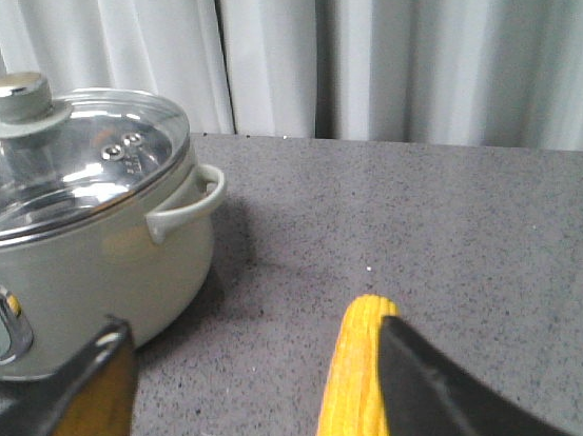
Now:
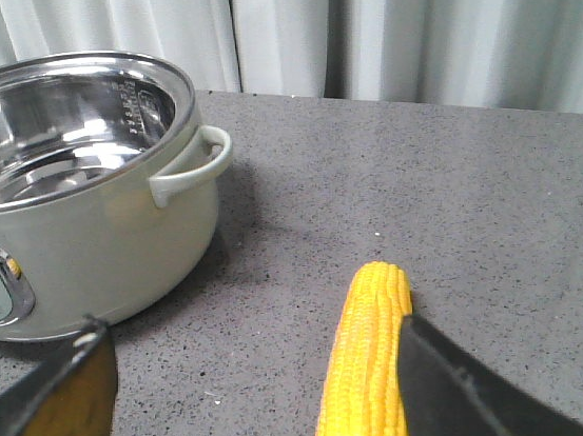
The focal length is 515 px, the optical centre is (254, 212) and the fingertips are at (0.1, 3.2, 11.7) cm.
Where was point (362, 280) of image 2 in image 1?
[354, 313]
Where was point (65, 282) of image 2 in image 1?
[63, 319]
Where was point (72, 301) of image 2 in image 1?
[69, 338]
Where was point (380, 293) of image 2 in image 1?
[371, 325]
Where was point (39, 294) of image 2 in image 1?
[37, 331]
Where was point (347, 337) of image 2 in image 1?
[340, 370]
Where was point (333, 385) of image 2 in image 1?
[327, 419]
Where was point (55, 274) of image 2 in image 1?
[53, 310]
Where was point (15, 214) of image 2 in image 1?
[15, 251]
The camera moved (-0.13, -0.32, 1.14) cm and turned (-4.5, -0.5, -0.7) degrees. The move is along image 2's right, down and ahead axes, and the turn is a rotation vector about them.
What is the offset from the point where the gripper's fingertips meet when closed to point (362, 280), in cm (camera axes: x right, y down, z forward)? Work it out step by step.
In image 1: (354, 313)
Lens distortion: small
With the camera's turn undone = (354, 313) rotated by (4.5, 0.5, 0.7) degrees = (356, 273)
Parallax in y = 273 - 280 = -7 px, too small to triangulate
Depth ≈ 35.5 cm
Right of the camera = (x - centre x) * depth / focal length = (362 - 254) * 35.5 / 515 = 7.4 cm
Down from the camera = (y - centre y) * depth / focal length = (280 - 212) * 35.5 / 515 = 4.7 cm
Offset = (right, down, depth) - fingertips = (7.4, 4.7, 35.5) - (0.1, 3.2, 11.7) = (7.3, 1.5, 23.8) cm
Between the fingers? no
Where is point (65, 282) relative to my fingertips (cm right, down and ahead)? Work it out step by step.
In image 1: (63, 319)
Lens distortion: small
With the camera's turn undone = (63, 319) rotated by (4.5, 0.5, 0.7) degrees = (69, 275)
Parallax in y = 275 - 282 = -7 px, too small to triangulate
Depth ≈ 33.0 cm
Right of the camera = (x - centre x) * depth / focal length = (65 - 254) * 33.0 / 515 = -12.1 cm
Down from the camera = (y - centre y) * depth / focal length = (282 - 212) * 33.0 / 515 = 4.5 cm
Offset = (right, down, depth) - fingertips = (-12.1, 4.5, 33.0) - (0.1, 3.2, 11.7) = (-12.2, 1.3, 21.3) cm
Between the fingers? no
